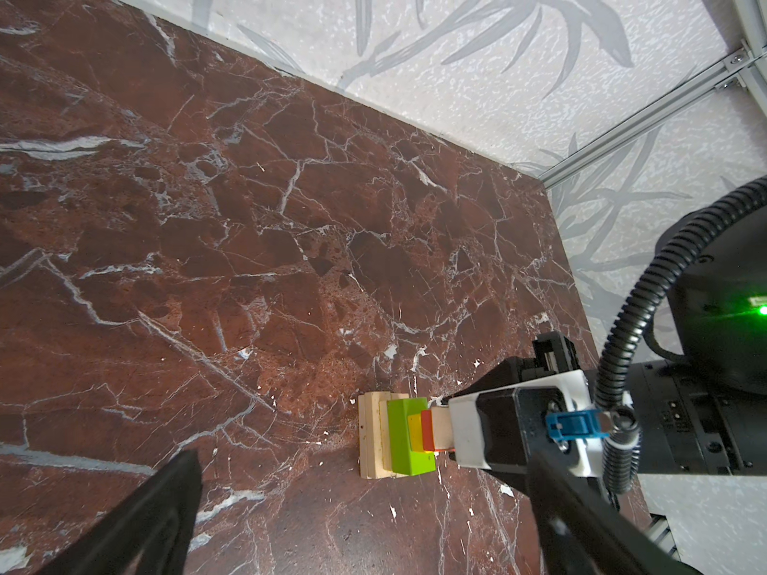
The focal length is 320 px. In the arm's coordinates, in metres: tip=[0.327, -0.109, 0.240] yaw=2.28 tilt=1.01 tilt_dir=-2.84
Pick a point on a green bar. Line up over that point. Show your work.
Green bar: at (409, 462)
Going straight down, the gripper lands at: (218, 456)
Offset right in the image ≈ 0.147 m
Offset up in the image ≈ -0.006 m
Image right, in the arm's axes = (cos(yaw), sin(yaw)) = (cos(2.28), sin(2.28)) = (-0.651, 0.759)
Image up, in the arm's axes = (-sin(yaw), cos(yaw)) = (-0.759, -0.651)
Move = offset right × image right + offset up × image up = 0.147 × (-0.651, 0.759) + (-0.006) × (-0.759, -0.651) = (-0.091, 0.115) m
Target = tip + move = (0.327, -0.109) + (-0.091, 0.115) = (0.236, 0.006) m
Length of the move = √((-0.091)² + 0.115²) = 0.147 m
Already lined up (within 0.02 m)? 0.147 ≥ 0.02, so no
